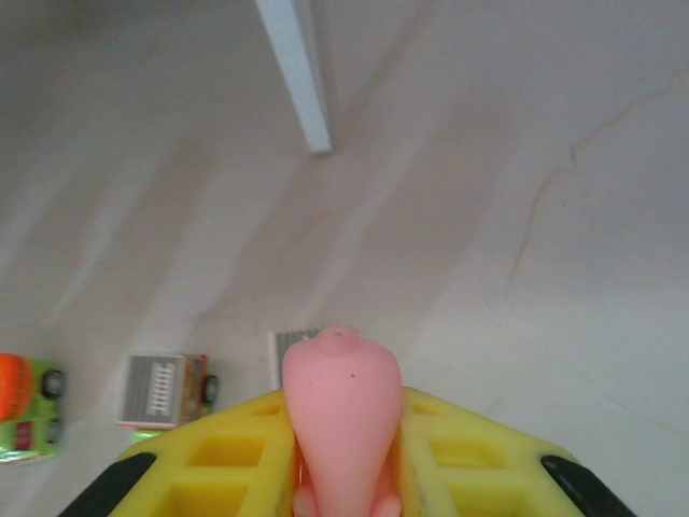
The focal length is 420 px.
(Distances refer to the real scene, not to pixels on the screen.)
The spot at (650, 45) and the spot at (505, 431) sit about 26 cm from each other.
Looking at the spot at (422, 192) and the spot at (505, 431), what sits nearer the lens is the spot at (505, 431).
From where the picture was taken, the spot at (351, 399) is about 7 cm away.
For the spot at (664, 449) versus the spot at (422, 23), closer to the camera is the spot at (664, 449).
